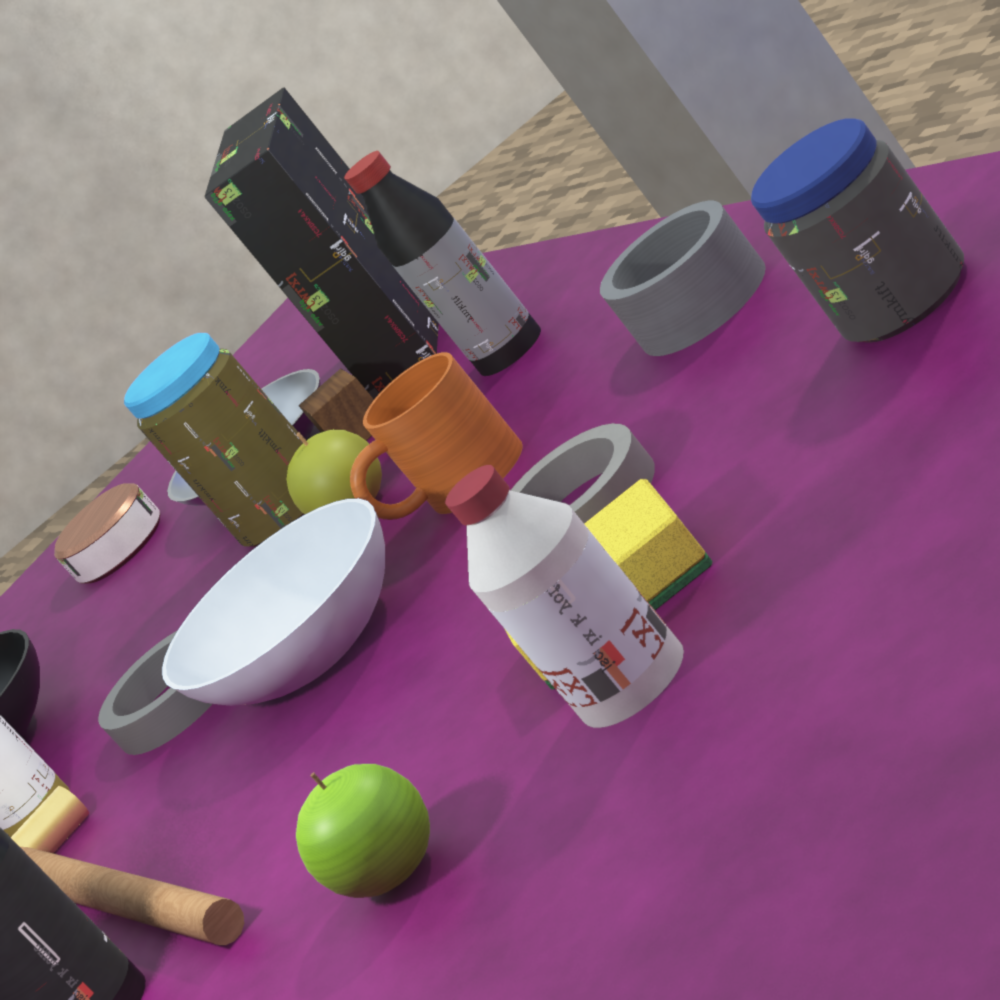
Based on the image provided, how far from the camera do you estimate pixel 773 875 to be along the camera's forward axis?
1152mm

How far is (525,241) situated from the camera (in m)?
4.23

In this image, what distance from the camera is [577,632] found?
1327 mm

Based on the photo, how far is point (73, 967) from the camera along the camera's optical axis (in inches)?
56.25

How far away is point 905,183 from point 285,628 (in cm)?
50.9

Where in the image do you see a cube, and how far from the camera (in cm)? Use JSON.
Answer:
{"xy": [339, 405], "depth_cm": 192.3}

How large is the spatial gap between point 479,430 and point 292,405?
0.40 metres

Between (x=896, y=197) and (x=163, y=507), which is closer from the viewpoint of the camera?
(x=896, y=197)

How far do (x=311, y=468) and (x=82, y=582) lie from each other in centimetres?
36.6

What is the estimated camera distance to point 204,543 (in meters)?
1.99

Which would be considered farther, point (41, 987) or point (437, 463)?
point (437, 463)

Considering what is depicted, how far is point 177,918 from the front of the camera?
57.20 inches

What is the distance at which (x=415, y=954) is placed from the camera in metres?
1.30

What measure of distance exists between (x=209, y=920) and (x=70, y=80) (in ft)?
10.87

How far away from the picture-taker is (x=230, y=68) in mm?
4609

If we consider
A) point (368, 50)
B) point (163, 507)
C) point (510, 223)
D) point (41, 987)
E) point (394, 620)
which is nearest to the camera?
point (41, 987)

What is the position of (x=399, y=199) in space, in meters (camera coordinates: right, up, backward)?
(-0.068, 0.205, -1.822)

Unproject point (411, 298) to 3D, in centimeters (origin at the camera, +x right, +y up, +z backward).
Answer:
(-6.7, 15.1, -201.0)
